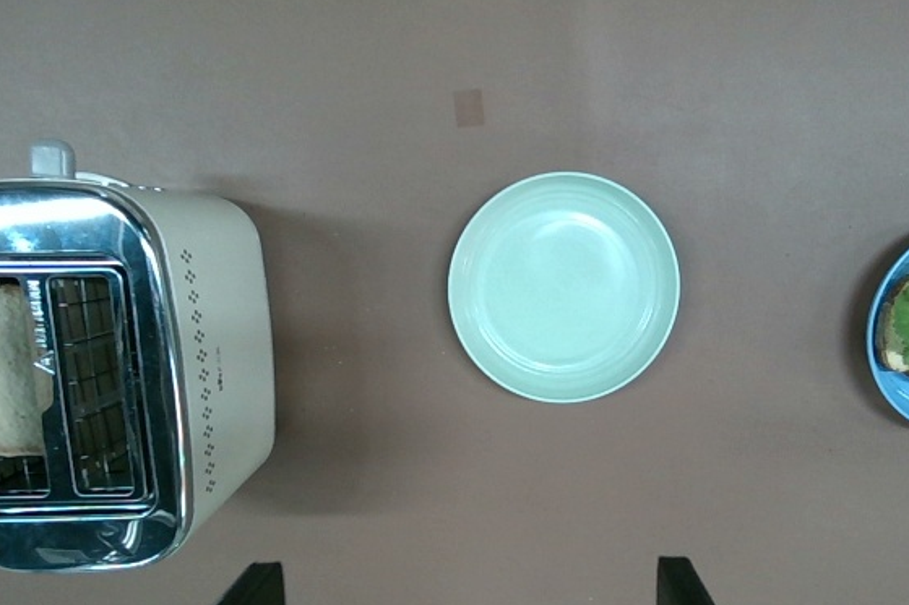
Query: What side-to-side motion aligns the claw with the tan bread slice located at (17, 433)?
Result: 29.7 cm to the left
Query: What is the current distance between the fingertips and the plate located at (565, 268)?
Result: 41.0 cm
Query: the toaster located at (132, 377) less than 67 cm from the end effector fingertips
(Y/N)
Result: Y
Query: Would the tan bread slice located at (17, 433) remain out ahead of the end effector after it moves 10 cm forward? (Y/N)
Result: Y
